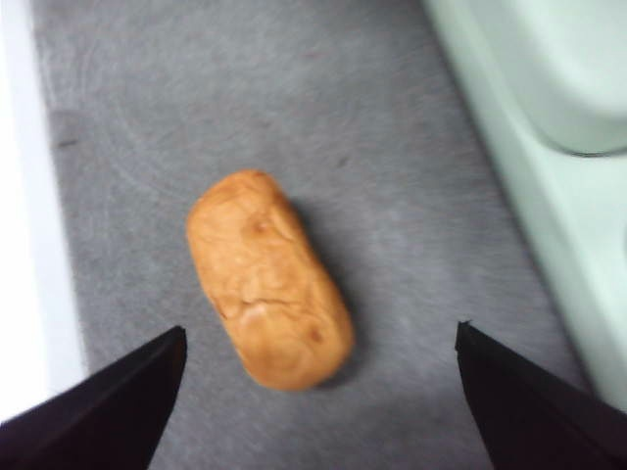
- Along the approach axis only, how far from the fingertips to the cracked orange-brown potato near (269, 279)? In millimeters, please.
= 45
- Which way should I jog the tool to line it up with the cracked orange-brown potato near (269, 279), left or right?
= left
